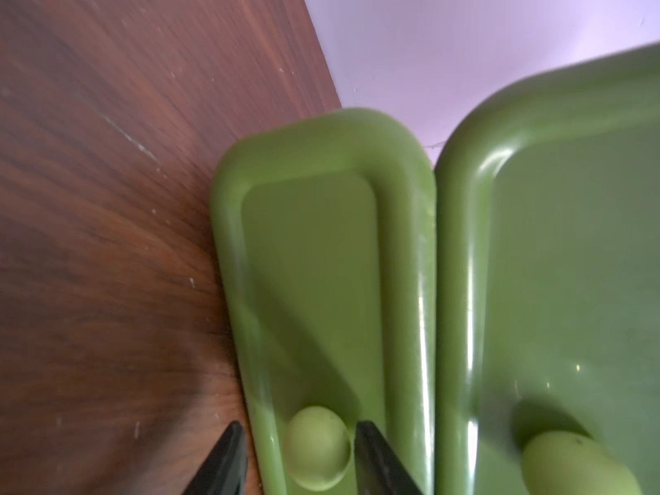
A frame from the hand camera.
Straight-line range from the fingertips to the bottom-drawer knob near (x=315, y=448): 0.3 in.
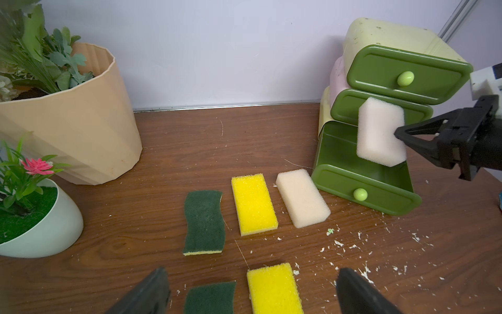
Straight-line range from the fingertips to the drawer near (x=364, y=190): 13.6 in.
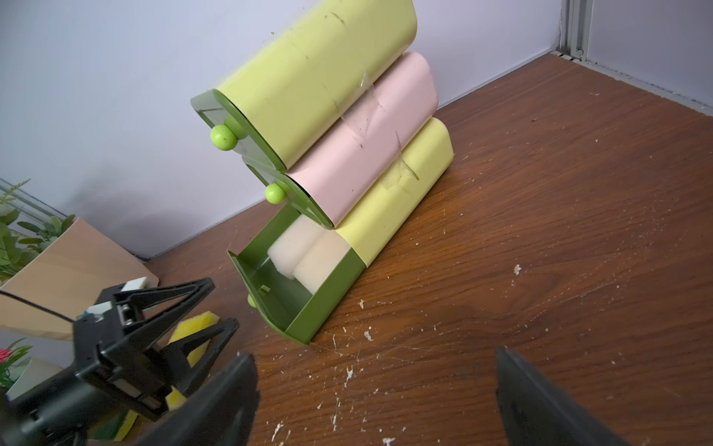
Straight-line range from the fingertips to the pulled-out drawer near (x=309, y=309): 7.6 in.
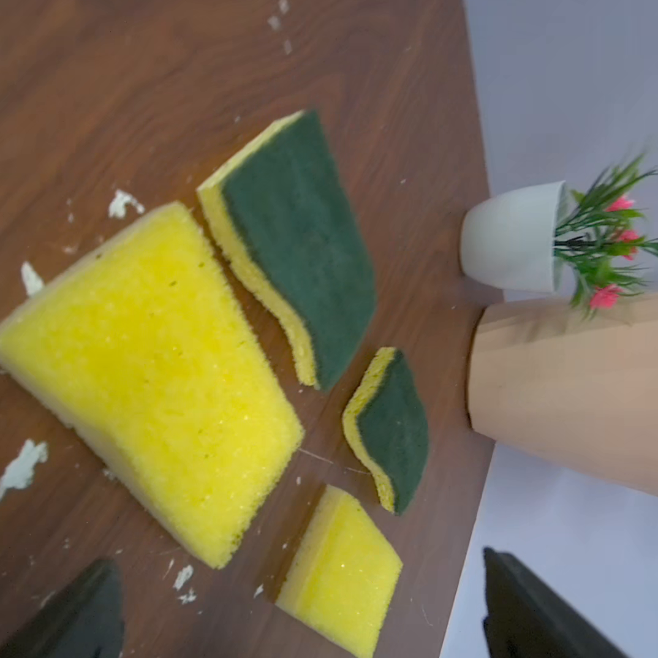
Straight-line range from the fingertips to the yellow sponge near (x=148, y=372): 3.1 in.
